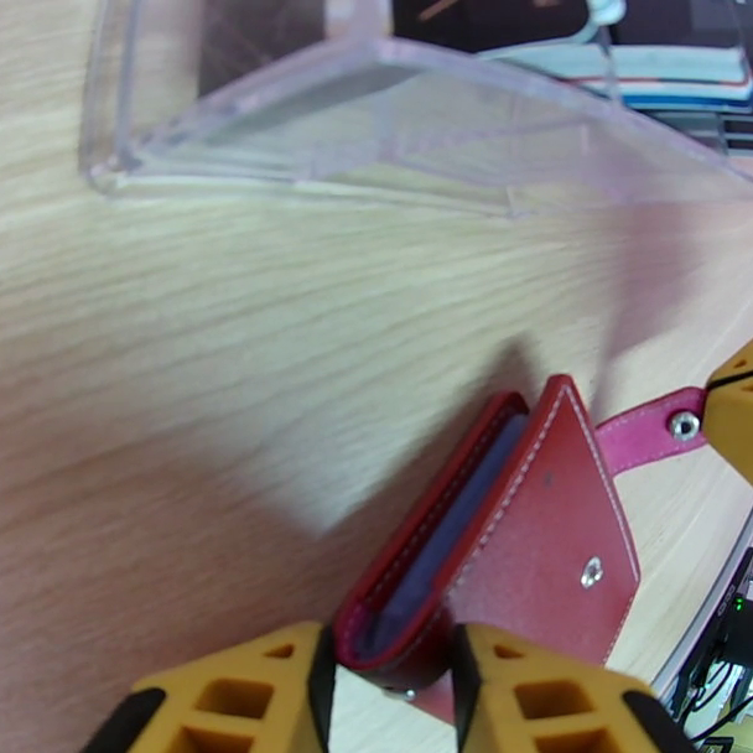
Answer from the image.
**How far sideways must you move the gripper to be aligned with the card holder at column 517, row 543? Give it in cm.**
Right by 2.5 cm.

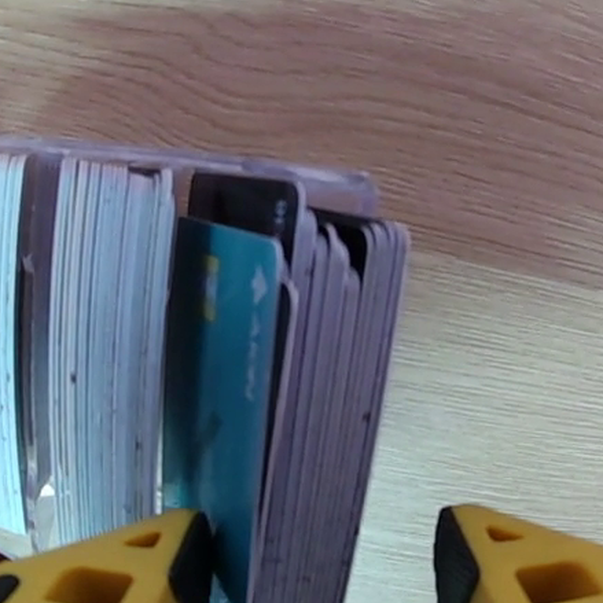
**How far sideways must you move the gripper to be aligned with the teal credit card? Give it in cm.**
Left by 1.5 cm.

